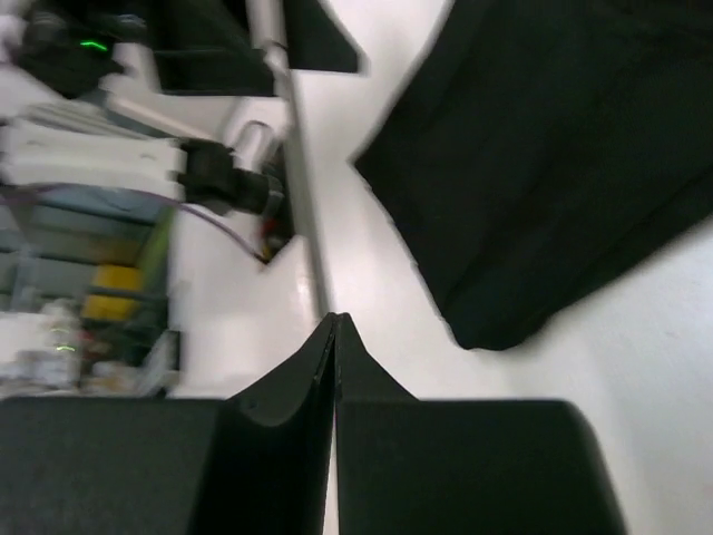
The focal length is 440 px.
The additional distance from the camera to the point at 263,234, beyond the clothing near 557,156, is 472 millimetres.
The distance between the lens and the aluminium rail near 295,167 is 668 millimetres.
The distance from the camera to the point at 284,336 is 622 millimetres.
The point at 315,276 is more remote from the camera than the point at 408,362 by 165 millimetres.
The camera sees the point at 70,155 at a depth of 519 millimetres.
Relative to the camera, the point at 13,146 sits at a depth of 498 millimetres.
A straight line from the aluminium rail near 295,167 to the point at 70,155 would be 292 millimetres long.
Judging by eye, the point at 574,341 is 277 millimetres from the camera.
